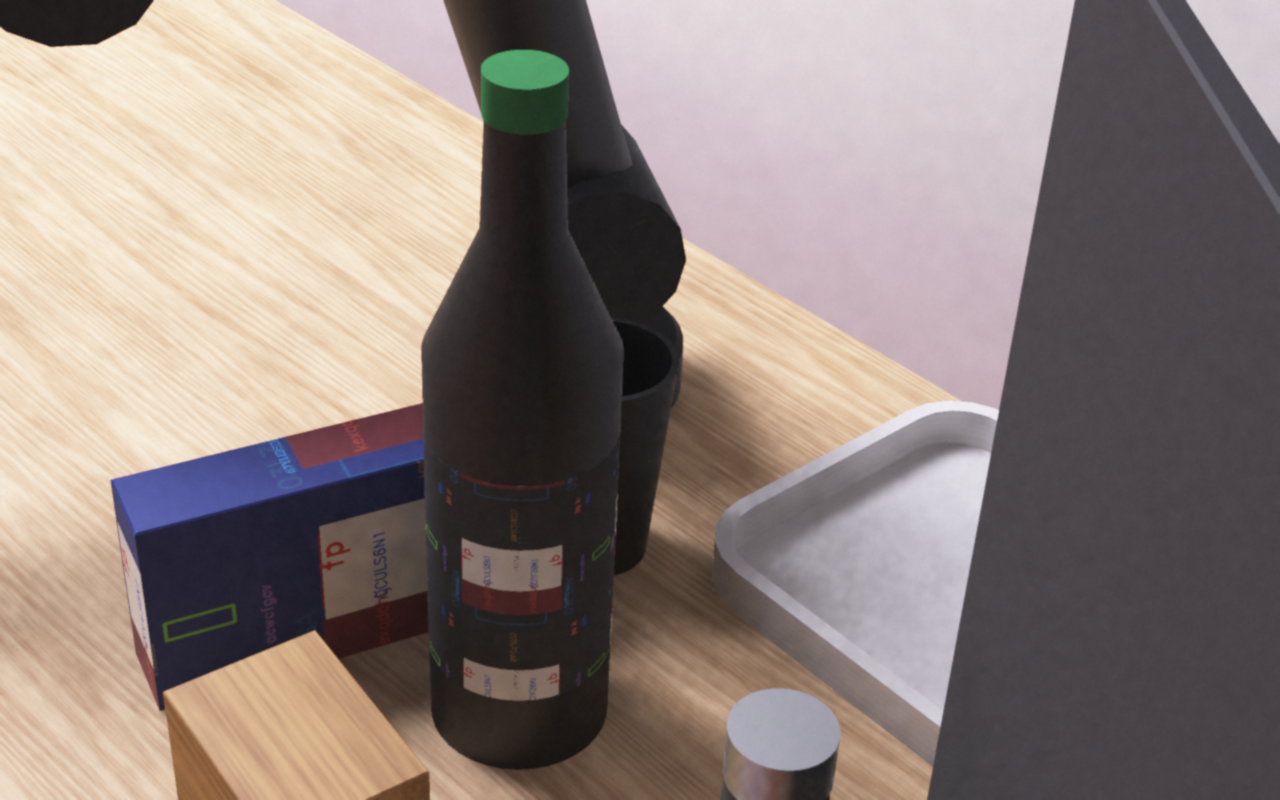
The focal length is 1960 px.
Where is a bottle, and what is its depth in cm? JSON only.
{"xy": [521, 450], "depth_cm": 71.5}
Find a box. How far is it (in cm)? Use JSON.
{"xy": [277, 547], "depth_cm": 81.0}
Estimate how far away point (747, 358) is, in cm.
106.4
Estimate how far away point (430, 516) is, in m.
0.76
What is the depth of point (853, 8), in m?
1.16
